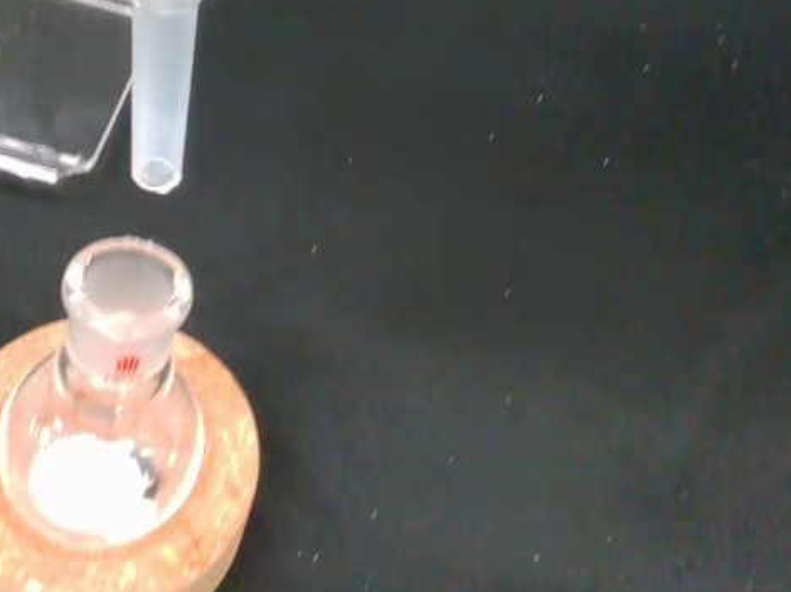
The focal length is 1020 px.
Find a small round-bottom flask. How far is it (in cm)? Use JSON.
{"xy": [100, 429], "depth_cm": 23.4}
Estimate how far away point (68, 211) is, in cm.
34.0
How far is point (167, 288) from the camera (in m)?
0.216
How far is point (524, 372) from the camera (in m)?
0.327
